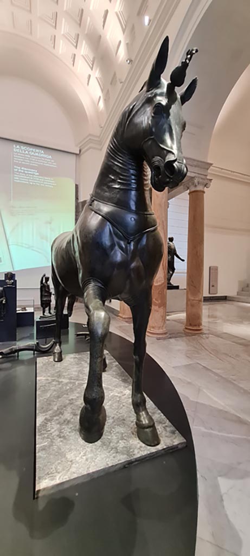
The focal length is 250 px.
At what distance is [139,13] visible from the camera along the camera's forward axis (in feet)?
18.3

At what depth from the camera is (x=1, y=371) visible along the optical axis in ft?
7.55

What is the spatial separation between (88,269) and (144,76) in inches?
263

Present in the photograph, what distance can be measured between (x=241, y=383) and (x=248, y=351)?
135 cm

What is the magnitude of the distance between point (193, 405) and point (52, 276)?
70.9 inches

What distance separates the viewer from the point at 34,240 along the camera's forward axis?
8.81m

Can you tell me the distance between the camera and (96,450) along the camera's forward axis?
1252mm

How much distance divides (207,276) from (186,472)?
11.7 m

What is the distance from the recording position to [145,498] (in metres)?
1.04

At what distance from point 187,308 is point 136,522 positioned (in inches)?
176

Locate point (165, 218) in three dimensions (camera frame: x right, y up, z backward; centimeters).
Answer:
(76, 113, -465)

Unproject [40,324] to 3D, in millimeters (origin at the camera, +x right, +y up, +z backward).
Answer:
(-1201, -658, -3482)

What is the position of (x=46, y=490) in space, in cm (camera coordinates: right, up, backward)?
(-33, -89, -103)

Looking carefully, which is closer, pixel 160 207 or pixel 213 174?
pixel 160 207

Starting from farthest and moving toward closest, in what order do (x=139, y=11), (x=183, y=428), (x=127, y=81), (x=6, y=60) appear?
(x=6, y=60) > (x=127, y=81) > (x=139, y=11) > (x=183, y=428)

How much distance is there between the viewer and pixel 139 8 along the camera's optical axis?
217 inches

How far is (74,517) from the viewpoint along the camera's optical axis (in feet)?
3.08

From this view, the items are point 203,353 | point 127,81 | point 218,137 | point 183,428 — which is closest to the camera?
point 183,428

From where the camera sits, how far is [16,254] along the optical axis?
28.1 feet

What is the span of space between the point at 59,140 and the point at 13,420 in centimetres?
997

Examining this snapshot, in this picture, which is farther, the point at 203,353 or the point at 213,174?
the point at 213,174

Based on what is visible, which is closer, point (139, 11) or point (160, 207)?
point (160, 207)

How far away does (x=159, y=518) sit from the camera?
0.98 meters
